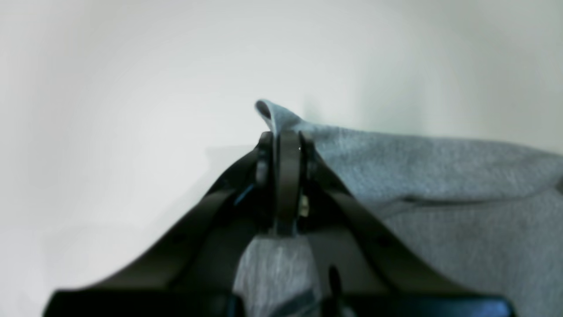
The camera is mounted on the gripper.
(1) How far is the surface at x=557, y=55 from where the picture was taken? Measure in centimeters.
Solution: ~24.5cm
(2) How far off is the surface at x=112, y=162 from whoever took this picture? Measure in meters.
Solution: ~0.163m
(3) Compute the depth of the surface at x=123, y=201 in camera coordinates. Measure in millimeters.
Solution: ~159mm
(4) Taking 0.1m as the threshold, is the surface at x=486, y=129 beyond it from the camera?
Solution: Yes
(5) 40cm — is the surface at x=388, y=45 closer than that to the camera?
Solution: Yes
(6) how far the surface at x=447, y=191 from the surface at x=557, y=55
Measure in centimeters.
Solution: ~22.5cm
